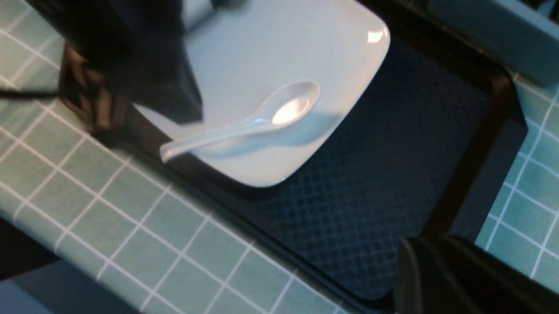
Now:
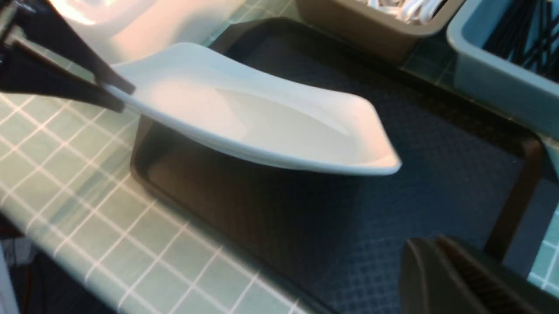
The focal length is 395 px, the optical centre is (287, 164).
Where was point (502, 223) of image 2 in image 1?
[464, 162]
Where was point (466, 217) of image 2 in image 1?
[429, 156]
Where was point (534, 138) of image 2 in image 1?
[504, 75]
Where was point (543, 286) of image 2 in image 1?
[496, 227]
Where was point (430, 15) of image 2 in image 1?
out of view
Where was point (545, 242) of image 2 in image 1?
[505, 183]
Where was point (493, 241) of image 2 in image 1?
[454, 181]
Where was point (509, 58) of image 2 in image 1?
out of view
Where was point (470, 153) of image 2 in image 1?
[438, 88]
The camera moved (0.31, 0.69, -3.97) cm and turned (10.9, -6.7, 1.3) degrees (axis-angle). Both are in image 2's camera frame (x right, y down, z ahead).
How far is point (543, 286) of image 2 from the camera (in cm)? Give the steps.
In image 1: (496, 227)
Lens distortion: small
Corrected for the turn = (496, 227) rotated by (-10.9, 6.7, -1.3) degrees = (575, 310)
Disparity in x = 575 - 543 = 32 px
Pixels from centre = 575 - 287 = 288 px
Depth = (focal length * move right - pixels from centre * move ahead) / disparity = (395 * 0.31 - 288 * (-3.97)) / 32 = (122.45 - (-1143.36)) / 32 = 1265.81 / 32 = 39.6 cm
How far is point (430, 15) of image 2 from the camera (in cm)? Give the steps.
In image 1: out of view, so can't triangulate
Estimated depth ≈ 45.8 cm
